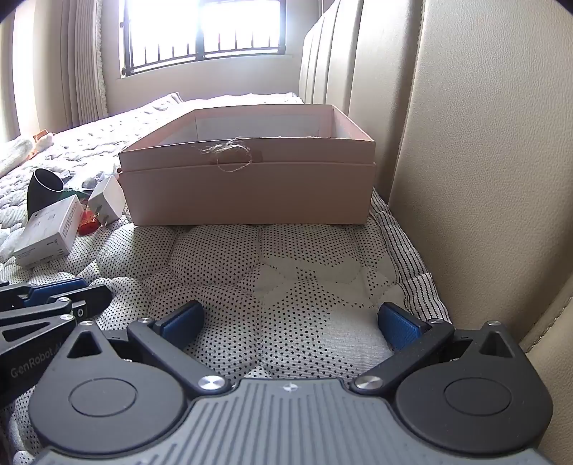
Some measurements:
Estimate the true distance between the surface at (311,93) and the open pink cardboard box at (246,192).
Approximately 689 mm

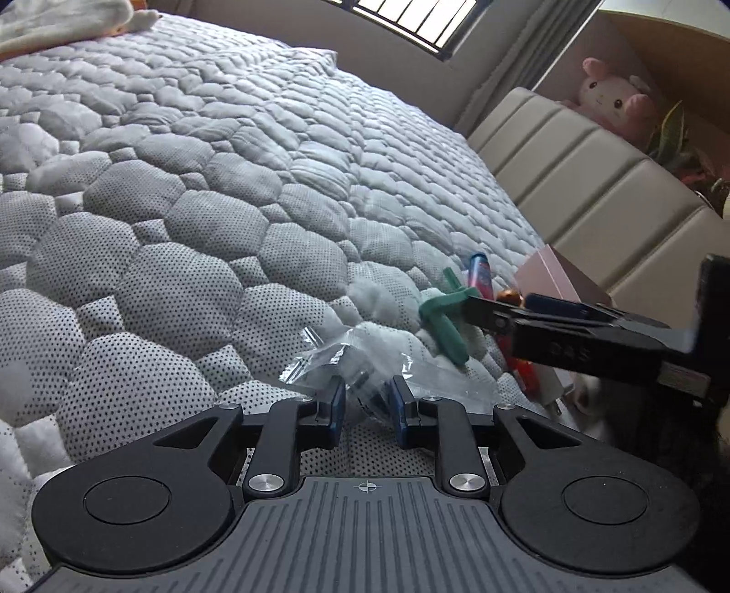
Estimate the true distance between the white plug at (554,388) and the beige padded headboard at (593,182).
Approximately 586 mm

